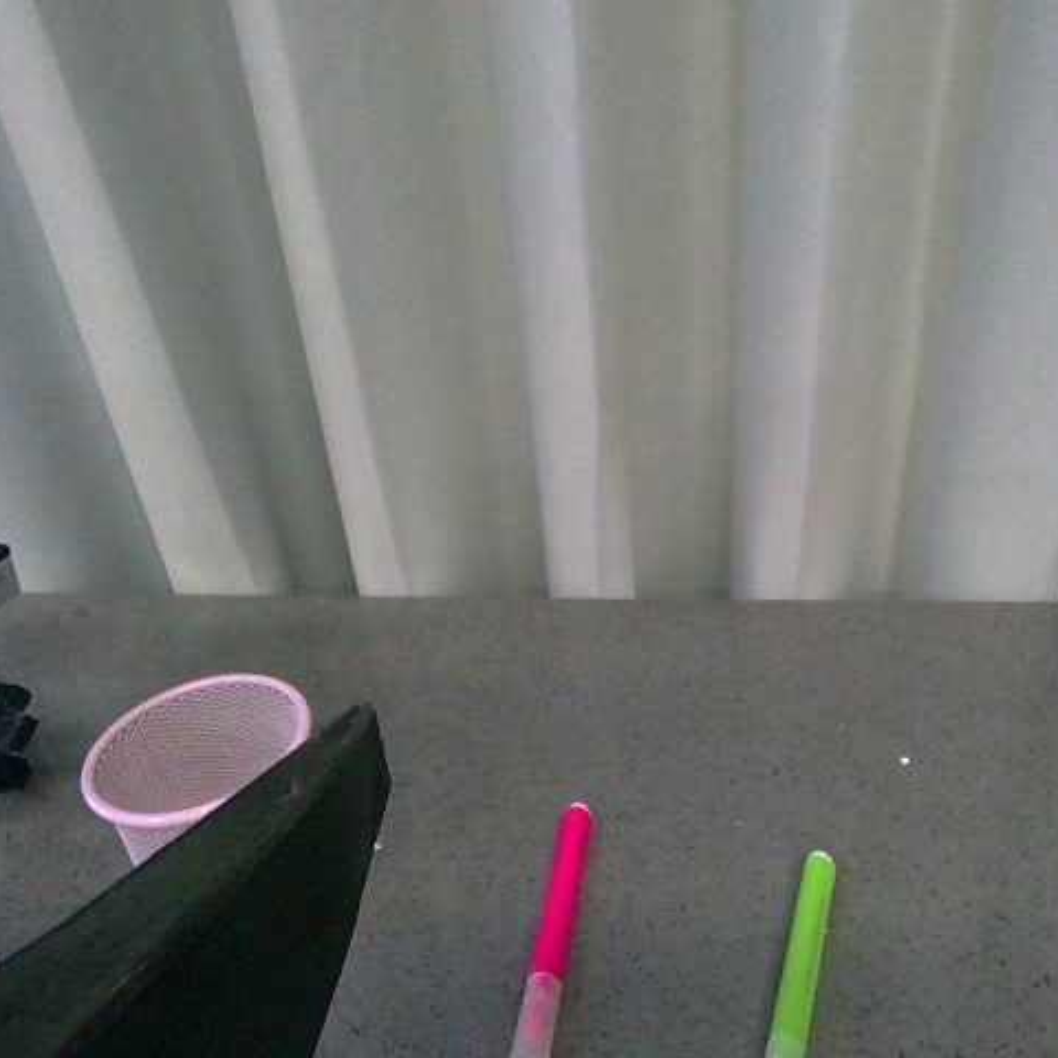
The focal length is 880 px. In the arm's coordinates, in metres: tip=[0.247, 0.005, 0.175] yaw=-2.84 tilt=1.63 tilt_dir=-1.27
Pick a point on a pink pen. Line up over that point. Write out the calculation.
Pink pen: pixel (563, 893)
Going straight down, the gripper lands: below the picture
Offset right in the picture ~ -0.062 m
Offset up in the picture ~ 0.211 m
Picture right, in the arm's axes = (cos(yaw), sin(yaw)) = (cos(-2.84), sin(-2.84)) = (-0.955, -0.297)
Picture up, in the arm's axes = (-sin(yaw), cos(yaw)) = (0.297, -0.955)
Move = offset right * picture right + offset up * picture up = -0.062 * (-0.955, -0.297) + 0.211 * (0.297, -0.955) = (0.122, -0.183) m
Target = tip + move = (0.247, 0.005) + (0.122, -0.183) = (0.369, -0.178) m
Distance to move = sqrt(0.122**2 + (-0.183)**2) = 0.220 m
Already lined up (within 0.02 m)? 0.220 >= 0.02, so no
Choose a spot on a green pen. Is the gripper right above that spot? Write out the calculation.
Green pen: pixel (818, 869)
Going straight down, the gripper lands: below the picture
Offset right in the picture ~ 0.059 m
Offset up in the picture ~ 0.224 m
Picture right, in the arm's axes = (cos(yaw), sin(yaw)) = (cos(-2.84), sin(-2.84)) = (-0.955, -0.297)
Picture up, in the arm's axes = (-sin(yaw), cos(yaw)) = (0.297, -0.955)
Move = offset right * picture right + offset up * picture up = 0.059 * (-0.955, -0.297) + 0.224 * (0.297, -0.955) = (0.010, -0.231) m
Target = tip + move = (0.247, 0.005) + (0.010, -0.231) = (0.257, -0.226) m
Distance to move = sqrt(0.010**2 + (-0.231)**2) = 0.231 m
Lined up (within 0.02 m)? 0.231 >= 0.02, so no
